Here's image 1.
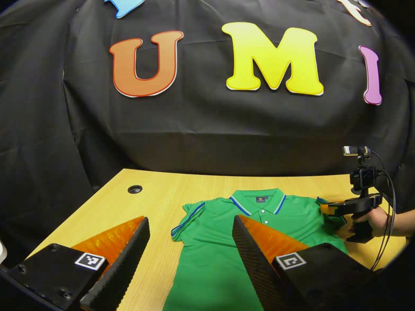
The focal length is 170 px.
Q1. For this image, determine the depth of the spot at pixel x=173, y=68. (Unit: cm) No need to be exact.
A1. 48 cm

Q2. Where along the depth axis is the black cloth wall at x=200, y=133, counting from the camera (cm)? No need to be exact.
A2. 56 cm

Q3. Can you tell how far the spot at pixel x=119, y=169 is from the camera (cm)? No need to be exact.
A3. 67 cm

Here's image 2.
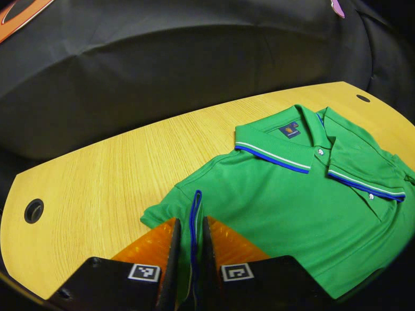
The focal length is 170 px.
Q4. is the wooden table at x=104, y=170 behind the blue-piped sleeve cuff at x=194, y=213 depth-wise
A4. Yes

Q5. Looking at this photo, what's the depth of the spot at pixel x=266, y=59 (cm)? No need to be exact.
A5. 28 cm

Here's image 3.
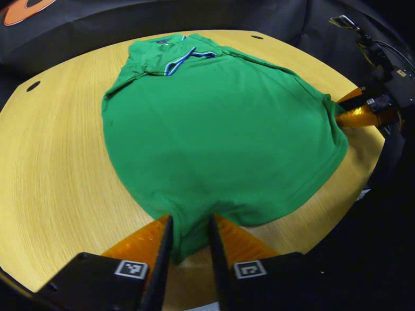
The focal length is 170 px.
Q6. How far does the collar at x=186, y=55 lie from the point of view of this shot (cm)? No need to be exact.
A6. 28 cm

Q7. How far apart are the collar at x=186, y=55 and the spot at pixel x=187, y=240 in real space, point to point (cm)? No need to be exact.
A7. 34 cm

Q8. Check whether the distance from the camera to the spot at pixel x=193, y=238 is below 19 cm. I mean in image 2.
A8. Yes

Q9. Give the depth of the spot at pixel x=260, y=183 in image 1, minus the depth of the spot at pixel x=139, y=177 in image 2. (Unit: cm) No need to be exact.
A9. 37 cm

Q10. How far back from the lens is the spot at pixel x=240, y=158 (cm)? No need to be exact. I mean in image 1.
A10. 58 cm

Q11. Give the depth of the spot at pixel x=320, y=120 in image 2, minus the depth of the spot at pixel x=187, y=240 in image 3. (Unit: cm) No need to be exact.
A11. 12 cm

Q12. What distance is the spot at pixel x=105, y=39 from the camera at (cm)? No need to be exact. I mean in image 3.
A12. 37 cm

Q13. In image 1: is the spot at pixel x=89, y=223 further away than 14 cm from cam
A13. Yes

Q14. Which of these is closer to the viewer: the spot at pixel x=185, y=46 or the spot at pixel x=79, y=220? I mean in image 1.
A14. The spot at pixel x=79, y=220

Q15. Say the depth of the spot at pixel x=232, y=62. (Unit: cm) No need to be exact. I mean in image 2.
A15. 26 cm

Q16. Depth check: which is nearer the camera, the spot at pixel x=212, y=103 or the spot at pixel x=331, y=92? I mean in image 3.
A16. The spot at pixel x=212, y=103

